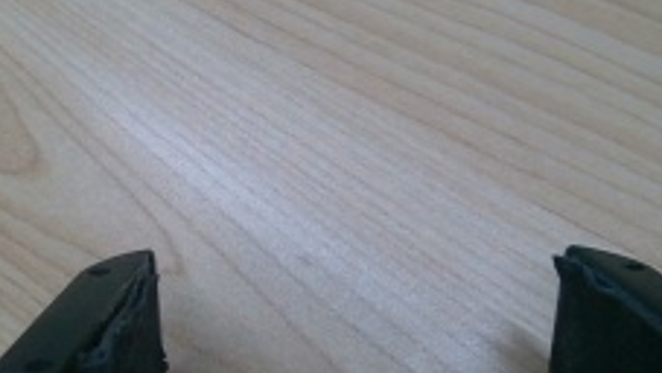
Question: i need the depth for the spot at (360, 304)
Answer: approximately 0.113 m

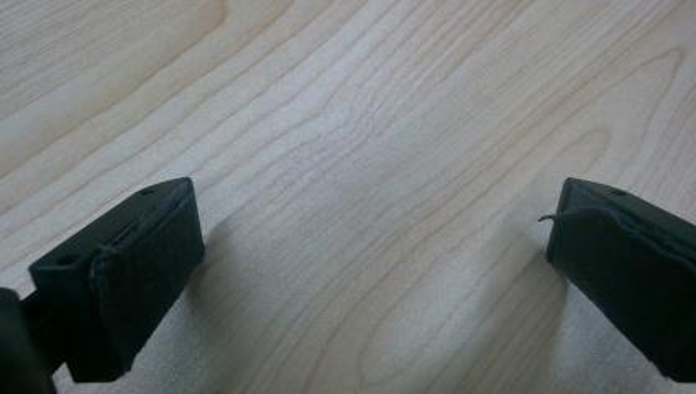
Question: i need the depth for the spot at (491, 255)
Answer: approximately 0.095 m

